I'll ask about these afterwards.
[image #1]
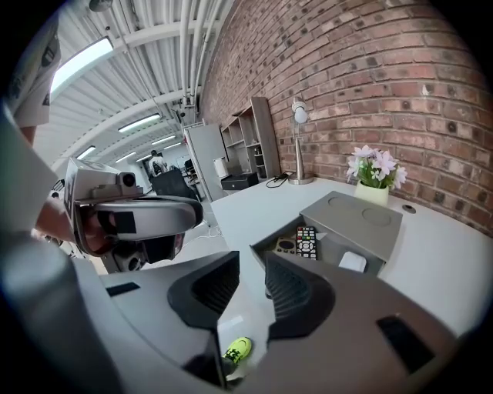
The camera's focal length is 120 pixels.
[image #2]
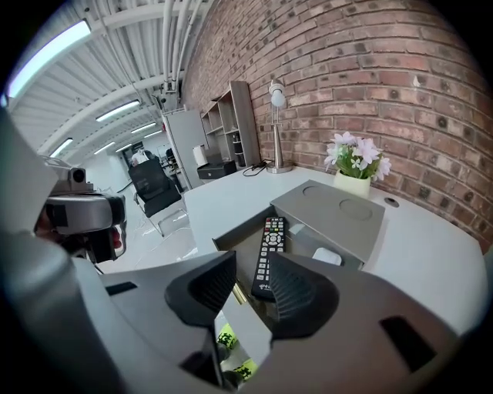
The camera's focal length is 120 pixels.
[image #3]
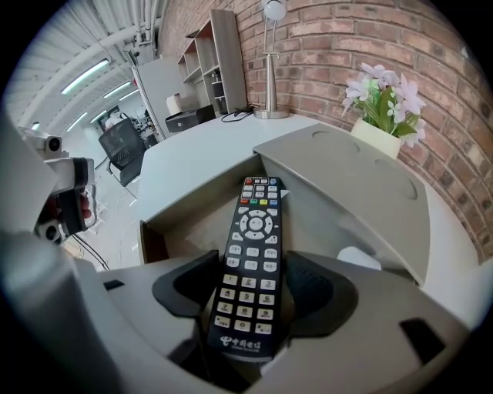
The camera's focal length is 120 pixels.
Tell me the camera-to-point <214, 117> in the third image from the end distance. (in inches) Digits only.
78.2

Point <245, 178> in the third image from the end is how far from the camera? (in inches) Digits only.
29.6

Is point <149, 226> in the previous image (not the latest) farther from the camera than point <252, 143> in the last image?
yes

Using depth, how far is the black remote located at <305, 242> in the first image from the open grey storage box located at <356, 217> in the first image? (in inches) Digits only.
5.8

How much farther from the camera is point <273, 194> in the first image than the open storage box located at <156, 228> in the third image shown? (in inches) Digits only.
18.1

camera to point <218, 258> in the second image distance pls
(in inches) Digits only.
3.5

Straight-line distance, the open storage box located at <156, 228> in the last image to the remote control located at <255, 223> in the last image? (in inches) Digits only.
4.7

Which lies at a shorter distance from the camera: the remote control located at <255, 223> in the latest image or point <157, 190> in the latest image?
remote control located at <255, 223> in the latest image

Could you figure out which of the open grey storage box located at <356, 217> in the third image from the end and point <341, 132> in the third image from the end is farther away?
point <341, 132> in the third image from the end

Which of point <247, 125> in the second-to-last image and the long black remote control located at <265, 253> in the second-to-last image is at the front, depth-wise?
long black remote control located at <265, 253> in the second-to-last image

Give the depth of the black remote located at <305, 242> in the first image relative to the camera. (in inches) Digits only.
9.7

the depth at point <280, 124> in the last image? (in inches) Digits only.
13.5

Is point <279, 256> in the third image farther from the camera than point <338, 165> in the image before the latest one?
no

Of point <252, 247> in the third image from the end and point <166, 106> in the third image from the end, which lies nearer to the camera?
point <252, 247> in the third image from the end

